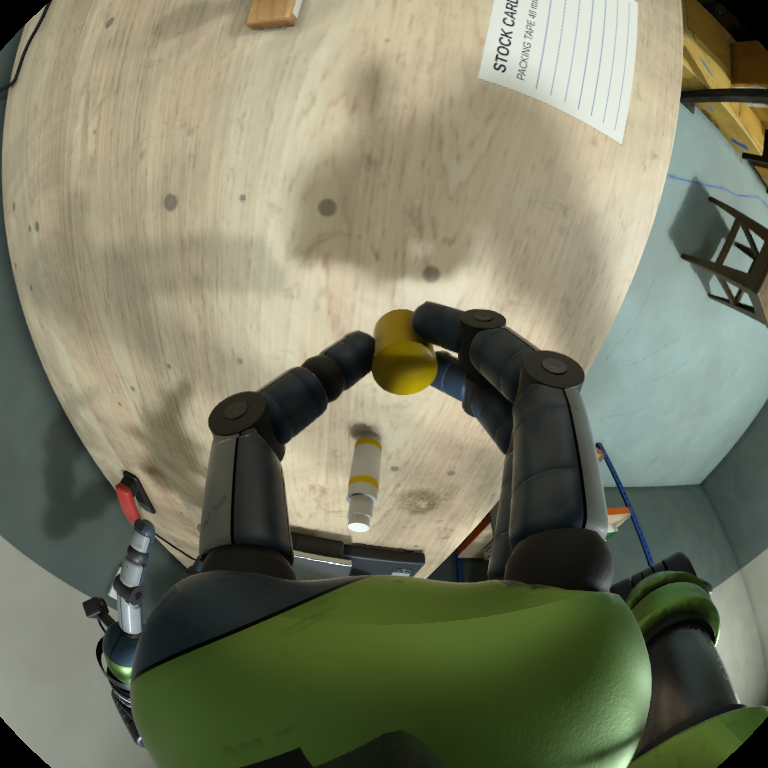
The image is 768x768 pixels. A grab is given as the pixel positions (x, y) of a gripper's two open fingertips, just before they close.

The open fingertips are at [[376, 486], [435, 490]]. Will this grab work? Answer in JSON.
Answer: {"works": false, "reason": "finger_hits_object"}

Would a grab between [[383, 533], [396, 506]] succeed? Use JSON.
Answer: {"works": false, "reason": "misses"}

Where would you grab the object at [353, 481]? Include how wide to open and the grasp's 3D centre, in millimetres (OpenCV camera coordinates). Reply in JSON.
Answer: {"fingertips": [[333, 488], [391, 496]], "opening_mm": 46, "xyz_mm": [-17, 86, 232]}

